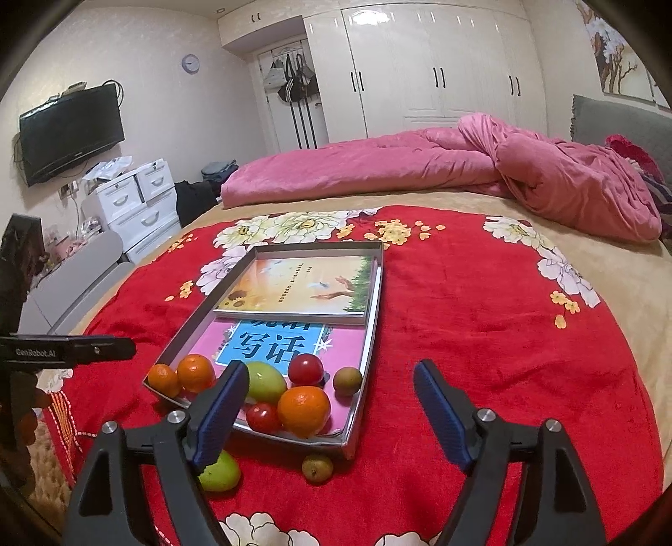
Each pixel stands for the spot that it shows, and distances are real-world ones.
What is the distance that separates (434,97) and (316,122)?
1542 mm

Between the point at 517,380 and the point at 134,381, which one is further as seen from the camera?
the point at 134,381

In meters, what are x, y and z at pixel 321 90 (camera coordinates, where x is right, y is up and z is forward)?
(-0.123, 2.051, 1.993)

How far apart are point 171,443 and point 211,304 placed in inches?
12.06

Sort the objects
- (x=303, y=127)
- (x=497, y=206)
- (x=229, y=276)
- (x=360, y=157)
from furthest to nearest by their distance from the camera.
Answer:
(x=303, y=127)
(x=360, y=157)
(x=497, y=206)
(x=229, y=276)

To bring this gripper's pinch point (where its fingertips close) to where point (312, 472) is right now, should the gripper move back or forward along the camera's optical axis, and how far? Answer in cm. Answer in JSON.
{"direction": "forward", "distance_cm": 2.2}

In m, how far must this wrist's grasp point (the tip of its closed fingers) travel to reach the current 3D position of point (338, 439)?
0.085

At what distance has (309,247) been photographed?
414 mm

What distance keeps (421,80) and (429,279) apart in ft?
8.353

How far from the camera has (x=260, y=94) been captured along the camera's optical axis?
254.1 centimetres

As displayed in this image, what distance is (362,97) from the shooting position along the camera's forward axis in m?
1.970

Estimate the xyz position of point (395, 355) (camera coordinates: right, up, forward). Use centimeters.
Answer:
(5.9, -5.9, 23.8)

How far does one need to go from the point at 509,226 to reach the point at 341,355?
0.387 m

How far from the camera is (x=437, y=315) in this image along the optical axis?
0.873 feet

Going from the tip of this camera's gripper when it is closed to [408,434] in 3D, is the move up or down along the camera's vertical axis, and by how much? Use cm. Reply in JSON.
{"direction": "down", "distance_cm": 7.2}

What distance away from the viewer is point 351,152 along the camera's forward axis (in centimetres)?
76.2

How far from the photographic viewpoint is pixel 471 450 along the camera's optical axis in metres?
0.056

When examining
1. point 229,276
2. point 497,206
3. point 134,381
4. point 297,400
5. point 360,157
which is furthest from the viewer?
point 360,157

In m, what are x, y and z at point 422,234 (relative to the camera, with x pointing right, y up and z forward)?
(0.148, 0.099, 0.401)

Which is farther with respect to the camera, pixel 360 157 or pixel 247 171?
pixel 247 171

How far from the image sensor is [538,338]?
202 millimetres

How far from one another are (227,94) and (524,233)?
3.123 meters

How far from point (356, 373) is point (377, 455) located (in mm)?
70

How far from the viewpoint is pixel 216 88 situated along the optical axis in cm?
187.6

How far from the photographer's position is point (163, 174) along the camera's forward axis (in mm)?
1231

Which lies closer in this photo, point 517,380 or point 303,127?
point 517,380

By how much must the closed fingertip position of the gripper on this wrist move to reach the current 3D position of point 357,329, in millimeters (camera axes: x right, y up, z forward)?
(25, -2, 150)
